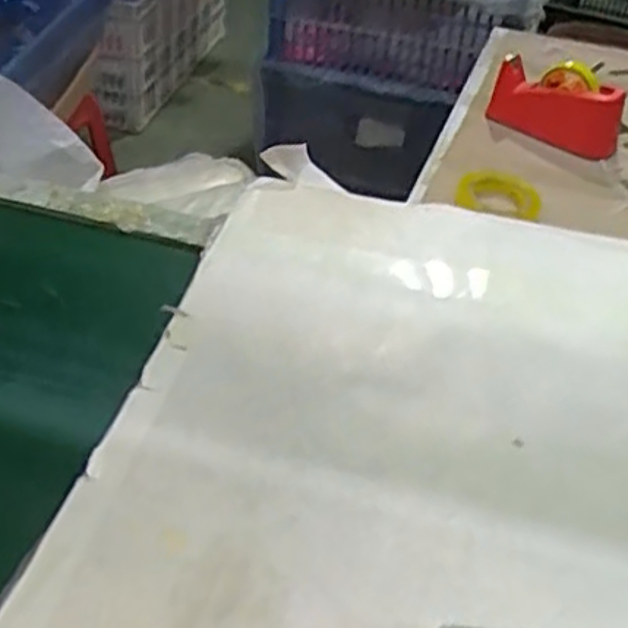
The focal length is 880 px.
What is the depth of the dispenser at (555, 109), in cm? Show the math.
Edges: (492, 88), (621, 130)
Actual span ≈ 20.2 cm
Span in pixels = √((621 - 492)² + (130 - 88)²) = 136 px
Depth = focal length × actual span / span in pixels = 880 × 20.2 / 136 = 130.7 cm
